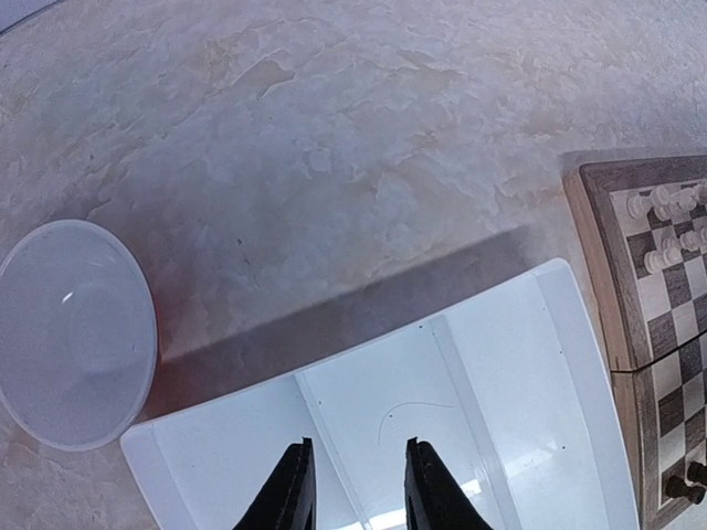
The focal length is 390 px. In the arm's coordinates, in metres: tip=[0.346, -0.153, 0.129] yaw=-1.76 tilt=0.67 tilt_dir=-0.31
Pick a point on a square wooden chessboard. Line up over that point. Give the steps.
Square wooden chessboard: at (652, 314)
Where the gripper would land: (338, 400)
Offset right in the picture ≈ 0.214 m
Offset up in the picture ≈ 0.039 m
Picture right, in the arm's axes = (cos(yaw), sin(yaw)) = (cos(-1.76), sin(-1.76)) = (-0.188, -0.982)
Picture up, in the arm's axes = (-sin(yaw), cos(yaw)) = (0.982, -0.188)
Move = offset right × picture right + offset up × picture up = 0.214 × (-0.188, -0.982) + 0.039 × (0.982, -0.188) = (-0.002, -0.217) m
Goal = tip + move = (0.346, -0.153) + (-0.002, -0.217) = (0.344, -0.370) m
Distance to move = √((-0.002)² + (-0.217)²) = 0.217 m
Lined up before moving (within 0.02 m)? 0.217 ≥ 0.02, so no
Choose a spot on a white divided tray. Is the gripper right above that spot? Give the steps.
White divided tray: at (497, 380)
Where the gripper would land: (338, 400)
Offset right in the picture ≈ 0.098 m
Offset up in the picture ≈ 0.006 m
Picture right, in the arm's axes = (cos(yaw), sin(yaw)) = (cos(-1.76), sin(-1.76)) = (-0.188, -0.982)
Picture up, in the arm's axes = (-sin(yaw), cos(yaw)) = (0.982, -0.188)
Move = offset right × picture right + offset up × picture up = 0.098 × (-0.188, -0.982) + 0.006 × (0.982, -0.188) = (-0.013, -0.097) m
Goal = tip + move = (0.346, -0.153) + (-0.013, -0.097) = (0.333, -0.250) m
Distance to move = √((-0.013)² + (-0.097)²) = 0.098 m
Lined up (within 0.02 m)? 0.098 ≥ 0.02, so no
